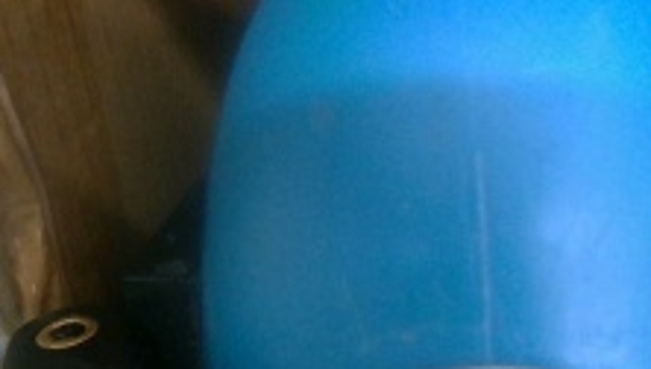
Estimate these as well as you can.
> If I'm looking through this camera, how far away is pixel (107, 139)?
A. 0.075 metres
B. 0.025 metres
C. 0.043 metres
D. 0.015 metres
A
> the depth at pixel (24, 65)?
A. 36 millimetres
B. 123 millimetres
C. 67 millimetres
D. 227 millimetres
C
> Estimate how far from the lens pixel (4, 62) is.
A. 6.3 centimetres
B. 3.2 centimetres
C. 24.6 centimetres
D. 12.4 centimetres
A
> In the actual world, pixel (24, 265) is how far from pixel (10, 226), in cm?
0.5 centimetres.
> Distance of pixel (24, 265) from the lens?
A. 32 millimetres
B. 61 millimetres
B
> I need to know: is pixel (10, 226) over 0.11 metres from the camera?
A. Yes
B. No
B
